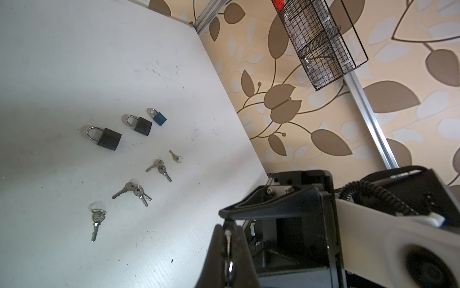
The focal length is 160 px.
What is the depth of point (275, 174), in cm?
18.6
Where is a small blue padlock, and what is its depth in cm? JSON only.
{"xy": [158, 118], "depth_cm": 38.8}
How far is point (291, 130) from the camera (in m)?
0.688
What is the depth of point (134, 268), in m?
0.262
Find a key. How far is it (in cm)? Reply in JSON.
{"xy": [99, 214], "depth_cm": 25.2}
